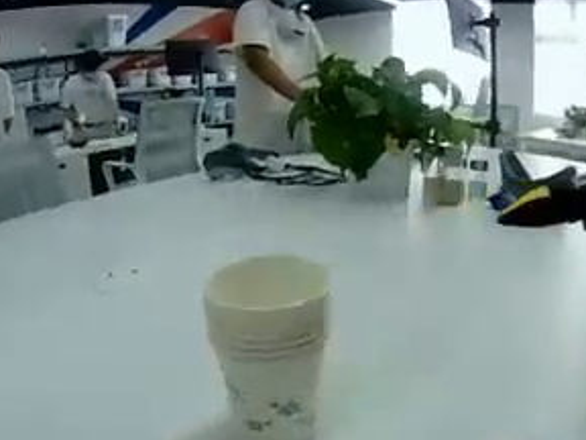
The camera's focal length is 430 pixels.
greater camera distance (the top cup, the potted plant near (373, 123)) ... the potted plant
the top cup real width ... 65 millimetres
